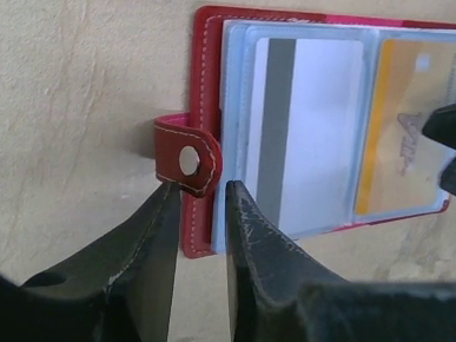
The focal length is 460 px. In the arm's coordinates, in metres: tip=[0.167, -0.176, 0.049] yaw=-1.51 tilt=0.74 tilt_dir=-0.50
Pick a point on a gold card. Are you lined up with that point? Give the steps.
Gold card: at (410, 133)
Where the gripper would land if lowered vertically: (201, 190)
Error right in the image ~ 0.122 m
Error up in the image ~ -0.002 m
Image right, in the arm's axes = (cos(yaw), sin(yaw)) = (cos(-1.51), sin(-1.51)) = (0.061, -0.998)
Image up, in the arm's axes = (-sin(yaw), cos(yaw)) = (0.998, 0.061)
Move = error right * image right + error up * image up = 0.122 * (0.061, -0.998) + (-0.002) * (0.998, 0.061) = (0.005, -0.122) m
Goal = tip + move = (0.167, -0.176) + (0.005, -0.122) = (0.172, -0.298) m
Length of the move = sqrt(0.005**2 + (-0.122)**2) = 0.122 m
Lined up (within 0.02 m)? 0.122 >= 0.02, so no
